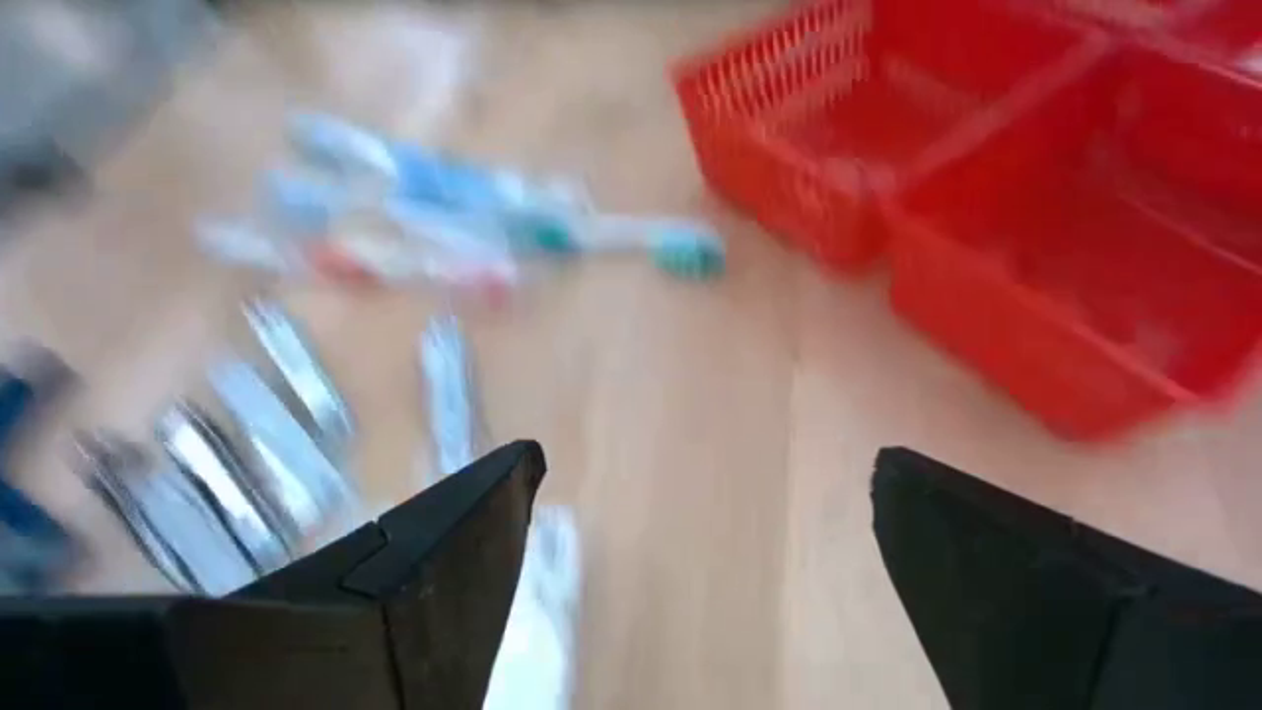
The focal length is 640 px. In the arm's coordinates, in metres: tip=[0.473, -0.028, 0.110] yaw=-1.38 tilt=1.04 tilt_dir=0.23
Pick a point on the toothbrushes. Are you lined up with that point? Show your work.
Toothbrushes: pixel (454, 217)
Going straight down, the gripper lands at: (688, 638)
Gap right in the image: about -0.099 m
Gap up in the image: about 0.181 m
Image right, in the arm's axes = (cos(yaw), sin(yaw)) = (cos(-1.38), sin(-1.38)) = (0.190, -0.982)
Image up, in the arm's axes = (-sin(yaw), cos(yaw)) = (0.982, 0.190)
Move = gap right * image right + gap up * image up = -0.099 * (0.190, -0.982) + 0.181 * (0.982, 0.190) = (0.159, 0.132) m
New position = tip + move = (0.473, -0.028) + (0.159, 0.132) = (0.632, 0.104) m
Distance to move = sqrt(0.159^2 + 0.132^2) = 0.207 m
Lined up (within 0.02 m)? 0.207 >= 0.02, so no
